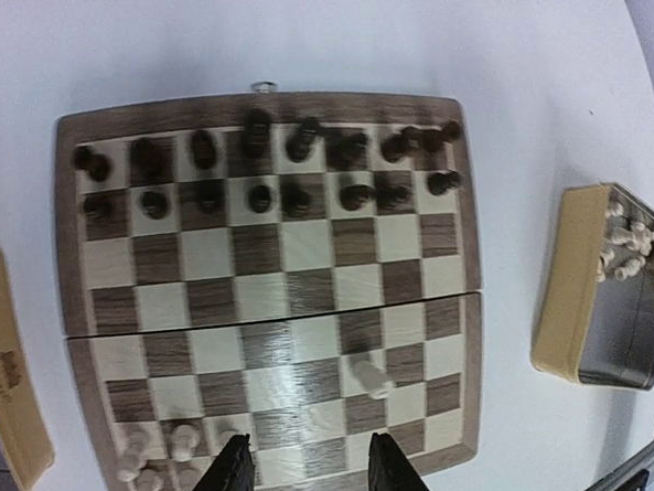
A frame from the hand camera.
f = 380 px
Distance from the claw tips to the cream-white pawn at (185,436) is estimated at 15.0 cm.
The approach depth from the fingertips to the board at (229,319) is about 12.3 cm.
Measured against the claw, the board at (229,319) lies left.
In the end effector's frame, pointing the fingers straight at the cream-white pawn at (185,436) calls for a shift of 8.0 cm to the left and 10.1 cm down.
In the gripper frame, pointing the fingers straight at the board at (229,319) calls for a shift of 5.1 cm to the left and 4.0 cm down.
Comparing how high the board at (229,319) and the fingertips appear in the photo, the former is higher.
